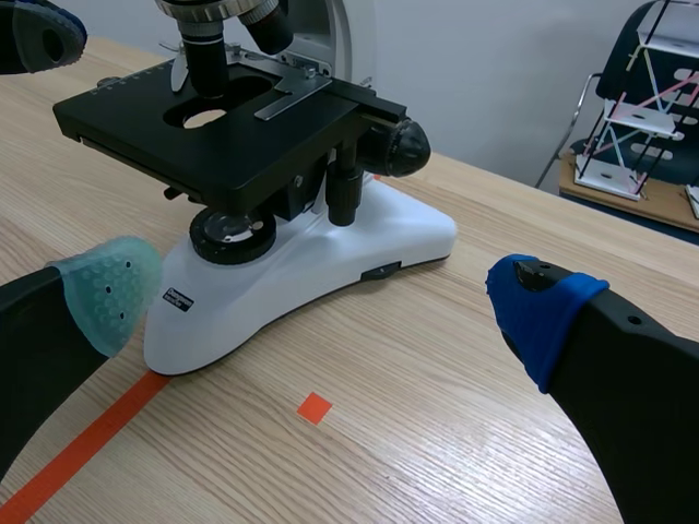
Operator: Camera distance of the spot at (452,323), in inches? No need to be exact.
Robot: 15 inches
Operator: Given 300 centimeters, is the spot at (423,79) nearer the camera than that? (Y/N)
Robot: Y
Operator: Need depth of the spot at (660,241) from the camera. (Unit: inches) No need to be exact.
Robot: 19 inches
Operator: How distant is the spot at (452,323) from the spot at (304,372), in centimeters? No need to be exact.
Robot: 14 centimeters
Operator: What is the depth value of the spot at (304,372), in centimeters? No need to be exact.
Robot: 34 centimeters
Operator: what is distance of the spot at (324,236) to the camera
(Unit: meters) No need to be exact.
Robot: 0.36 meters
